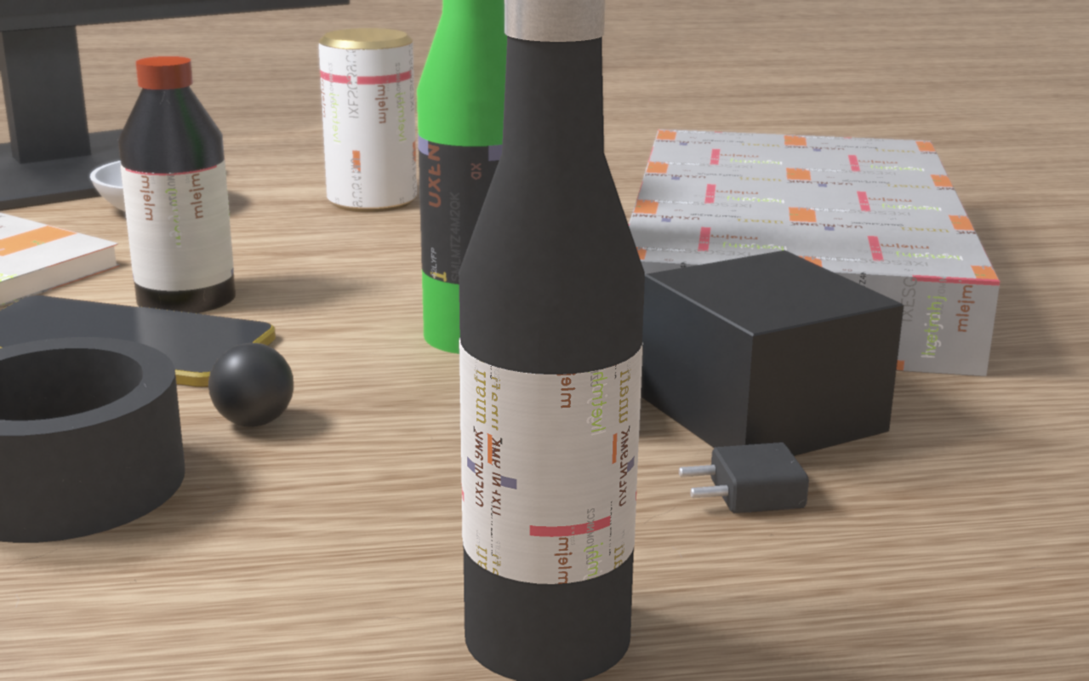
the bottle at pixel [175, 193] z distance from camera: 75.0 centimetres
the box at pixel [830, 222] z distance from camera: 77.3 centimetres
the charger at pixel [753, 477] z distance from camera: 56.2 centimetres
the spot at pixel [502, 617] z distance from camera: 45.2 centimetres
